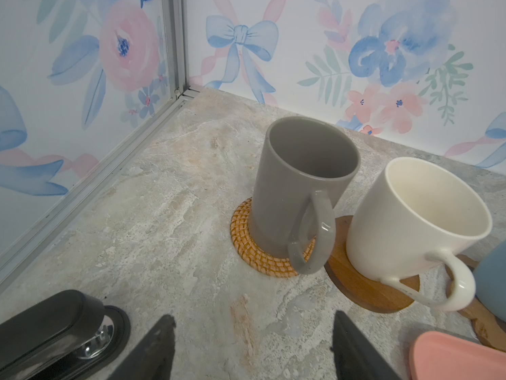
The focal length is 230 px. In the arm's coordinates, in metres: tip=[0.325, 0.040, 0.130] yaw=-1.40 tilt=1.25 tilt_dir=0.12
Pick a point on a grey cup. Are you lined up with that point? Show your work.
Grey cup: at (308, 137)
Going straight down, the gripper lands at: (228, 374)
Gap right in the image ≈ 0.057 m
Gap up in the image ≈ 0.155 m
Image right, in the arm's axes = (cos(yaw), sin(yaw)) = (cos(-1.40), sin(-1.40)) = (0.170, -0.985)
Image up, in the arm's axes = (-sin(yaw), cos(yaw)) = (0.985, 0.170)
Move = gap right · image right + gap up · image up = 0.057 · (0.170, -0.985) + 0.155 · (0.985, 0.170) = (0.162, -0.030) m
Goal = tip + move = (0.325, 0.040) + (0.162, -0.030) = (0.487, 0.010) m
Length of the move = √(0.162² + (-0.030)²) = 0.165 m
Lined up (within 0.02 m)? 0.165 ≥ 0.02, so no
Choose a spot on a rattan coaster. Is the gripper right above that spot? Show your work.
Rattan coaster: at (274, 266)
Going straight down, the gripper lands at: (228, 374)
Gap right in the image ≈ 0.041 m
Gap up in the image ≈ 0.083 m
Image right, in the arm's axes = (cos(yaw), sin(yaw)) = (cos(-1.40), sin(-1.40)) = (0.170, -0.985)
Image up, in the arm's axes = (-sin(yaw), cos(yaw)) = (0.985, 0.170)
Move = gap right · image right + gap up · image up = 0.041 · (0.170, -0.985) + 0.083 · (0.985, 0.170) = (0.089, -0.026) m
Goal = tip + move = (0.325, 0.040) + (0.089, -0.026) = (0.414, 0.014) m
Length of the move = √(0.089² + (-0.026)²) = 0.093 m
Lined up (within 0.02 m)? 0.093 ≥ 0.02, so no
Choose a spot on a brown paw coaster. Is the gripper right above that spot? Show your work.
Brown paw coaster: at (500, 336)
Going straight down, the gripper lands at: (228, 374)
Gap right in the image ≈ 0.265 m
Gap up in the image ≈ 0.031 m
Image right, in the arm's axes = (cos(yaw), sin(yaw)) = (cos(-1.40), sin(-1.40)) = (0.170, -0.985)
Image up, in the arm's axes = (-sin(yaw), cos(yaw)) = (0.985, 0.170)
Move = gap right · image right + gap up · image up = 0.265 · (0.170, -0.985) + 0.031 · (0.985, 0.170) = (0.076, -0.256) m
Goal = tip + move = (0.325, 0.040) + (0.076, -0.256) = (0.401, -0.216) m
Length of the move = √(0.076² + (-0.256)²) = 0.267 m
Lined up (within 0.02 m)? 0.267 ≥ 0.02, so no
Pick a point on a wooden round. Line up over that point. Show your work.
Wooden round: at (376, 296)
Going straight down, the gripper lands at: (228, 374)
Gap right in the image ≈ 0.142 m
Gap up in the image ≈ 0.059 m
Image right, in the arm's axes = (cos(yaw), sin(yaw)) = (cos(-1.40), sin(-1.40)) = (0.170, -0.985)
Image up, in the arm's axes = (-sin(yaw), cos(yaw)) = (0.985, 0.170)
Move = gap right · image right + gap up · image up = 0.142 · (0.170, -0.985) + 0.059 · (0.985, 0.170) = (0.082, -0.130) m
Goal = tip + move = (0.325, 0.040) + (0.082, -0.130) = (0.407, -0.090) m
Length of the move = √(0.082² + (-0.130)²) = 0.154 m
Lined up to begin with (within 0.02 m)? 0.154 ≥ 0.02, so no
